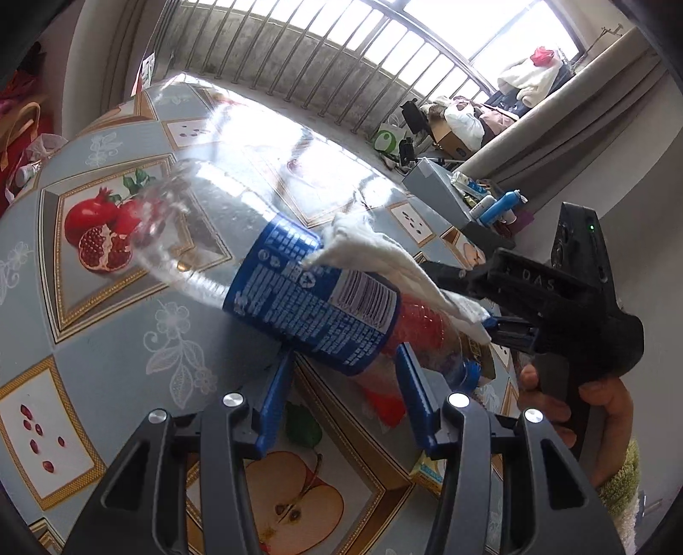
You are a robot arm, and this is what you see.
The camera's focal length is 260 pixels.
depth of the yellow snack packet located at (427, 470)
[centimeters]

14.5 centimeters

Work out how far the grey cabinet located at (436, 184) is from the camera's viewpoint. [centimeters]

88.2 centimeters

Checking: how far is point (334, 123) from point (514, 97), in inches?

55.1 inches

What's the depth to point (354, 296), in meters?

0.117 meters

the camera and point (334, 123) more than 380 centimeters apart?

no

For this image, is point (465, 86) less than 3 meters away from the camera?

yes

